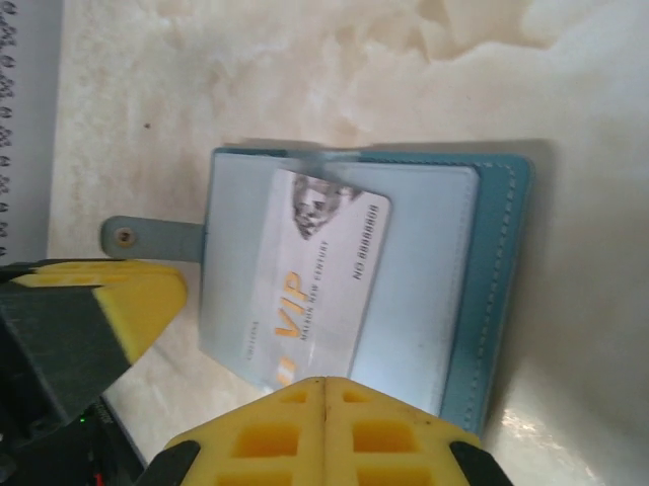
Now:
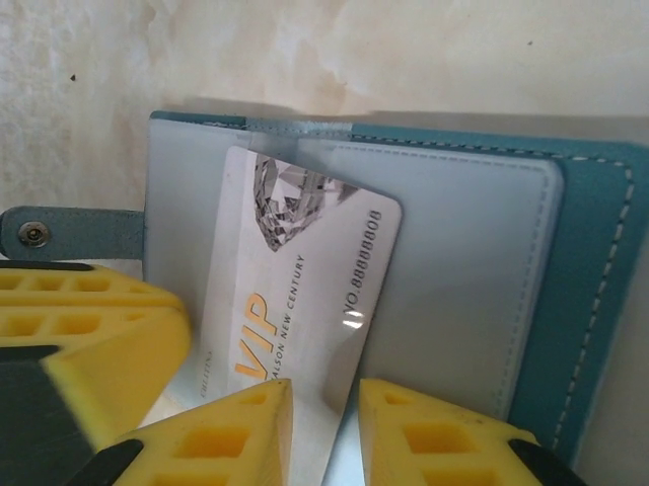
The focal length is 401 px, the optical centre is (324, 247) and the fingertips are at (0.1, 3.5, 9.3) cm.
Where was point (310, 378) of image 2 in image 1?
[330, 330]
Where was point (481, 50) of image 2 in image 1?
[441, 102]
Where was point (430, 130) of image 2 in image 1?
[409, 152]
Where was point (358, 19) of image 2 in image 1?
[364, 83]
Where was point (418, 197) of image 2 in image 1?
[401, 195]
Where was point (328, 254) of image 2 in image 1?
[343, 238]
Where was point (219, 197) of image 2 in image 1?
[266, 205]
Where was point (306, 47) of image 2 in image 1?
[330, 101]
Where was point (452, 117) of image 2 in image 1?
[425, 145]
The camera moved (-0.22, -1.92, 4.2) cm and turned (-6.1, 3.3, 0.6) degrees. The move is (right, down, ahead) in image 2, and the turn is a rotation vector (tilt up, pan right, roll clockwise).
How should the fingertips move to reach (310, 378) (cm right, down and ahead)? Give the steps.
In image 1: (330, 330)
Lens distortion: small
Corrected for the turn = (330, 330) rotated by (6.1, -3.3, -0.6) degrees = (308, 286)
Shift in y = 286 - 378 = -92 px
Pixels from centre = 286 - 247 = 39 px
Depth = (focal length * move down - pixels from centre * move ahead) / shift = (401 * (-1.92) - 39 * 4.2) / (-92) = (-769.92 - 163.8) / (-92) = -933.72 / (-92) = 10.1 cm
Right of the camera = (x - centre x) * depth / focal length = (310 - 324) * 10.1 / 401 = -0.4 cm
Down from the camera = (y - centre y) * depth / focal length = (378 - 247) * 10.1 / 401 = 3.3 cm
From the fingertips = (right, down, depth) - fingertips = (-0.4, 3.3, 10.1) - (0.1, 3.5, 9.3) = (-0.5, -0.2, 0.8) cm
Between the fingers? maybe
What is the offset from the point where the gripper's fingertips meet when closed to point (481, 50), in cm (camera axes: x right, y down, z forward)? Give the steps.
In image 1: (441, 102)
Lens distortion: small
Corrected for the turn = (441, 102) rotated by (6.1, -3.3, -0.6) degrees = (419, 53)
Shift in x = 419 - 481 = -62 px
Pixels from centre = 419 - 324 = 95 px
Depth = (focal length * move right - pixels from centre * move ahead) / shift = (401 * (-0.22) - 95 * 4.2) / (-62) = (-88.22 - 399) / (-62) = -487.22 / (-62) = 7.9 cm
Right of the camera = (x - centre x) * depth / focal length = (481 - 324) * 7.9 / 401 = 3.1 cm
Down from the camera = (y - centre y) * depth / focal length = (50 - 247) * 7.9 / 401 = -3.9 cm
From the fingertips = (right, down, depth) - fingertips = (3.1, -3.9, 7.9) - (0.1, 3.5, 9.3) = (3.0, -7.4, -1.4) cm
Between the fingers? no
